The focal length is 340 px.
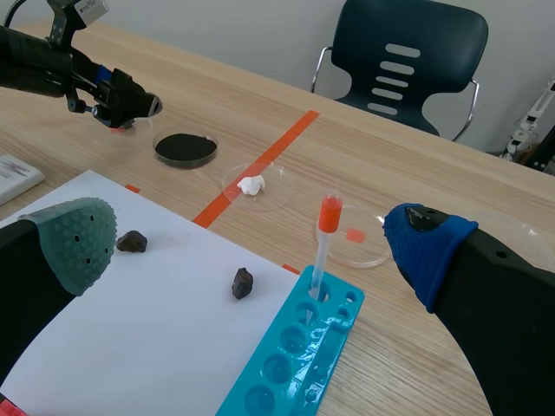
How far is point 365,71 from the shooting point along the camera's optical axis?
1152 millimetres

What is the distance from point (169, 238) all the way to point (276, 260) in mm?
118

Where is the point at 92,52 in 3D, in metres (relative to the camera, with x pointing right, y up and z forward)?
(-0.384, 0.311, 0.676)

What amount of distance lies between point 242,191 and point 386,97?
973mm

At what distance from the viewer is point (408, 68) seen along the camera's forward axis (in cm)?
112.5

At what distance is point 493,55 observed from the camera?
1440 mm

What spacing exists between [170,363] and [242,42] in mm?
1490

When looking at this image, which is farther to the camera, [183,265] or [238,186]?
[238,186]

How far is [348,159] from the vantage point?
0.51 m

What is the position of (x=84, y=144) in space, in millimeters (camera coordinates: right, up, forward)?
(-275, 86, 466)

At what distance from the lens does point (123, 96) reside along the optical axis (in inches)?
15.14

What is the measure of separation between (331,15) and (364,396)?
142.1cm

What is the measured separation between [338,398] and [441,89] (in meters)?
1.10

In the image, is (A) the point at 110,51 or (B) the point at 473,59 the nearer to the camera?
(A) the point at 110,51

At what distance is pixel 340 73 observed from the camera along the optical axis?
1553mm

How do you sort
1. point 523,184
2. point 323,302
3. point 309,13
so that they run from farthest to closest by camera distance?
point 309,13 > point 523,184 > point 323,302

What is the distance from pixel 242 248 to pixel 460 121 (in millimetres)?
1617

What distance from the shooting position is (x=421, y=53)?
3.459ft

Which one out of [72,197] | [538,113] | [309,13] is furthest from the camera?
[538,113]

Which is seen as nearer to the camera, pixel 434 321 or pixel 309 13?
pixel 434 321

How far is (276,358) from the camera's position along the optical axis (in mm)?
219

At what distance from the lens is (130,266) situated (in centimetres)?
33.7

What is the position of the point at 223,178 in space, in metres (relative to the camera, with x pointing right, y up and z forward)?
(-0.079, 0.037, 0.449)
